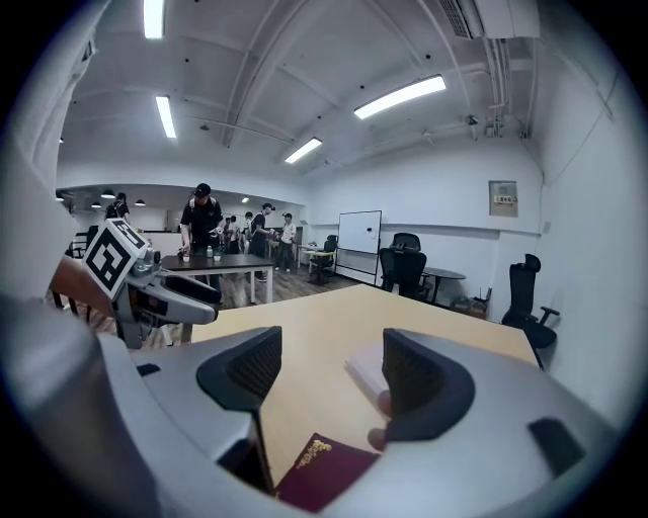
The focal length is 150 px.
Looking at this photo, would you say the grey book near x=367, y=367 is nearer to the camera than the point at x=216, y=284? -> yes
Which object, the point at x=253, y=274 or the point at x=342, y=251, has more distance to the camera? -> the point at x=342, y=251
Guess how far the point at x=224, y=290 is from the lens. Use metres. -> roughly 2.42m
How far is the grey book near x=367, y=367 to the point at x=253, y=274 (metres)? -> roughly 2.18m
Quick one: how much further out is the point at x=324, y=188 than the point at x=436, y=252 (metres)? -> roughly 2.18m
